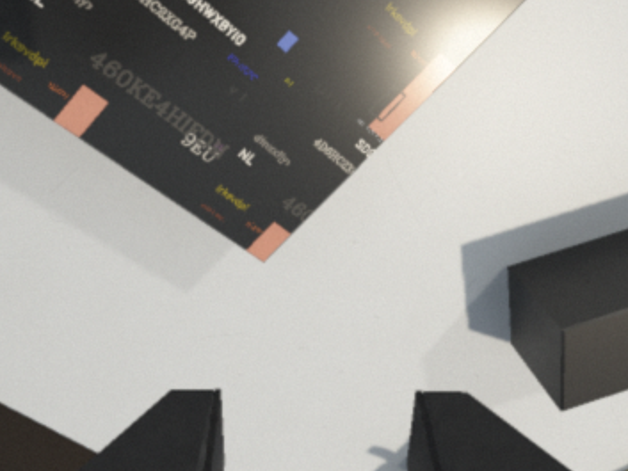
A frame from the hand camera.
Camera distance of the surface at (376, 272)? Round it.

9 in.

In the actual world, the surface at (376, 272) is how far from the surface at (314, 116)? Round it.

3 in.

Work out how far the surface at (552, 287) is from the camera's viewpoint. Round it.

9 in.

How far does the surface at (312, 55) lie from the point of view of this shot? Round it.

6 in.

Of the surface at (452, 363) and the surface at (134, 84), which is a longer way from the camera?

The surface at (452, 363).

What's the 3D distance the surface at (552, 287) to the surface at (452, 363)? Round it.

2 in.

